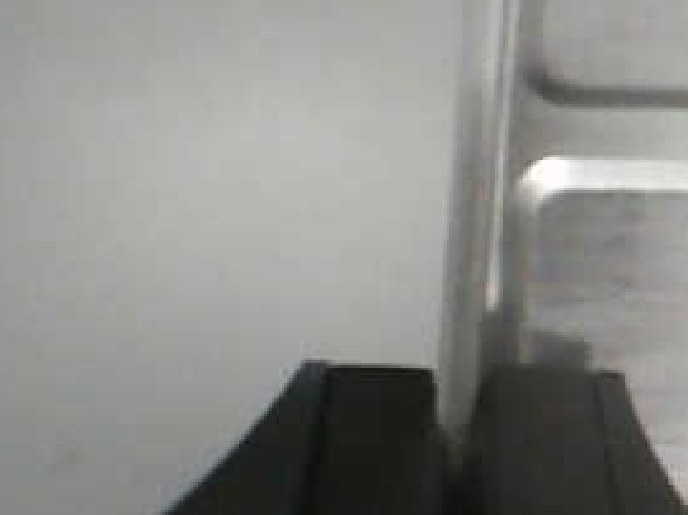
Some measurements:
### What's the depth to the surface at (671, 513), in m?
It's 0.094m away.

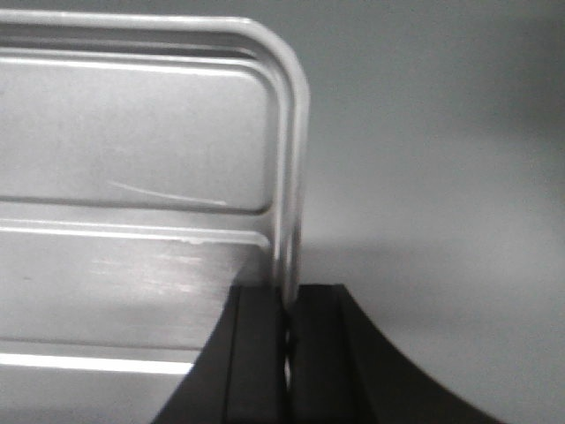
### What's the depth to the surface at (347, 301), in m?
It's 0.097m away.

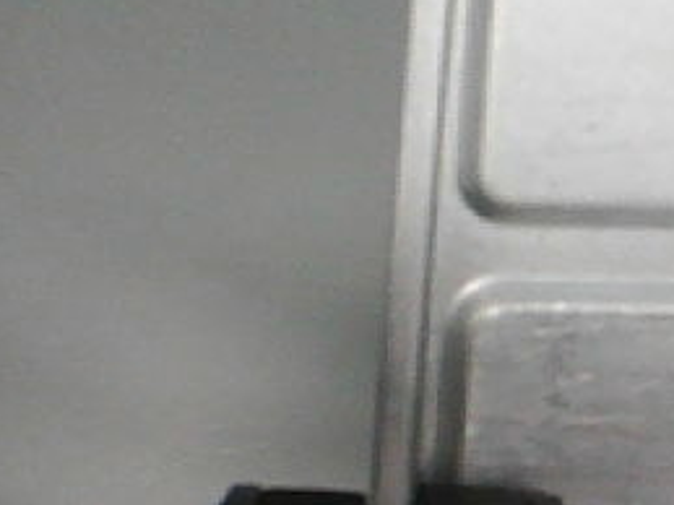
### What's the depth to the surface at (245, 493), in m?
It's 0.111m away.

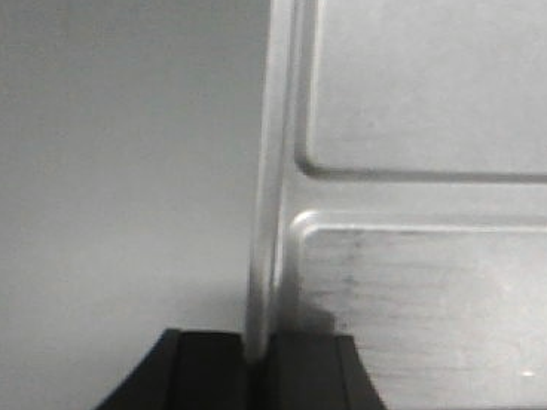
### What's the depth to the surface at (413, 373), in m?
It's 0.136m away.

